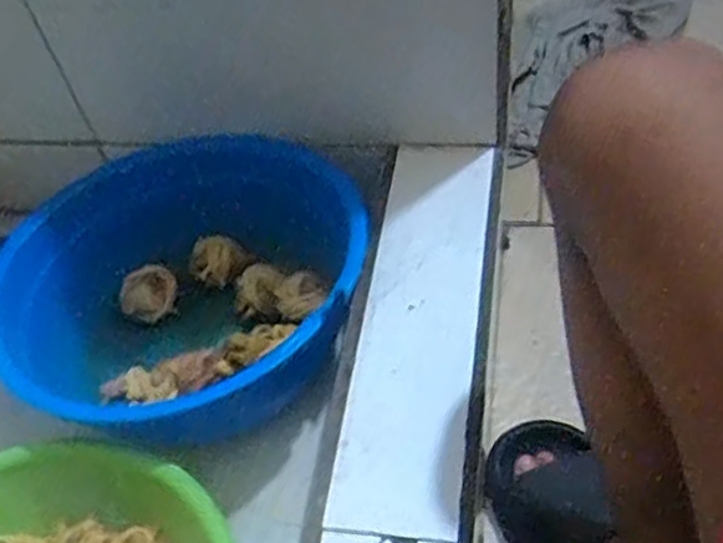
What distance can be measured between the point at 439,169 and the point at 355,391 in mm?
270

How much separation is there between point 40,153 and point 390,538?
0.564m

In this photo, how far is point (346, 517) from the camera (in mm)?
530

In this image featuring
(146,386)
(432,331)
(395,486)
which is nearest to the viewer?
(395,486)

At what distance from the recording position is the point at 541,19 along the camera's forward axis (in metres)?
1.331

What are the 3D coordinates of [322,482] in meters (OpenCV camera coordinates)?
(-0.027, 0.148, 0.559)

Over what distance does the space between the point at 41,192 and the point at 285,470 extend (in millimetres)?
431

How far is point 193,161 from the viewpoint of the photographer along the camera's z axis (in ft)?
2.609

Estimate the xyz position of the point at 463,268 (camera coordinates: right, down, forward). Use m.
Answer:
(0.084, -0.003, 0.648)

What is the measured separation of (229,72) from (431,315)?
299 mm

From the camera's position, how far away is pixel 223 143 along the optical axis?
76.6 cm

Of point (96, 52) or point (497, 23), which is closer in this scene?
point (497, 23)

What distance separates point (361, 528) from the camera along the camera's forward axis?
52.3 cm

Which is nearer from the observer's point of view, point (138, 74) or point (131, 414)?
point (131, 414)

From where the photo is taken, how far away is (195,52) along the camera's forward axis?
0.721m

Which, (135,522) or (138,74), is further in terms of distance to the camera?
(138,74)

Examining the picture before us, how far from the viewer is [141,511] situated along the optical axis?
607 mm

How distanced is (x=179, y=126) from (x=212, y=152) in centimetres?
4.5

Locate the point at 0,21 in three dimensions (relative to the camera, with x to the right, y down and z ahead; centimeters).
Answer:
(-31.7, -22.0, 71.9)

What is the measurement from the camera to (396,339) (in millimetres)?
600

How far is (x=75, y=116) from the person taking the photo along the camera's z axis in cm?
79.1

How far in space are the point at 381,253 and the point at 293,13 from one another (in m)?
0.205

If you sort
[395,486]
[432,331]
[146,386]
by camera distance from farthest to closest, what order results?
[146,386] > [432,331] > [395,486]
